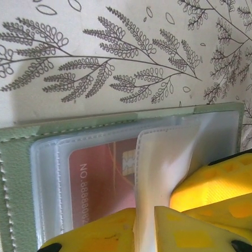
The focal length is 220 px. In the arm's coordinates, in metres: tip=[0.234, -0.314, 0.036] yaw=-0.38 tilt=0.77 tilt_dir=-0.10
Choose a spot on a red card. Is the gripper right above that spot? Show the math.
Red card: at (100, 176)
Spot straight below the gripper: (122, 202)
Offset right in the picture: about -0.010 m
Offset up in the picture: about 0.017 m
Picture right, in the arm's axes = (cos(yaw), sin(yaw)) = (cos(-0.38), sin(-0.38)) = (0.929, -0.371)
Picture up, in the arm's axes = (-sin(yaw), cos(yaw)) = (0.371, 0.929)
Move = offset right * picture right + offset up * picture up = -0.010 * (0.929, -0.371) + 0.017 * (0.371, 0.929) = (-0.003, 0.020) m
Target = tip + move = (0.234, -0.314) + (-0.003, 0.020) = (0.231, -0.294) m
Distance to move = sqrt((-0.003)^2 + 0.020^2) = 0.02022 m
Lined up (within 0.02 m)? 0.02022 >= 0.02, so no
